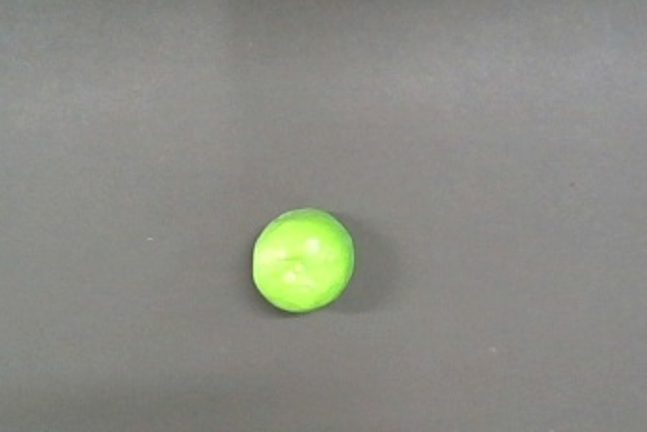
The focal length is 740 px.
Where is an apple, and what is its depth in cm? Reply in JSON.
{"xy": [301, 259], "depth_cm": 52.7}
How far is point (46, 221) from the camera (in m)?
0.597
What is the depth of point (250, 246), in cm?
59.6
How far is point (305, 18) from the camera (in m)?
0.571
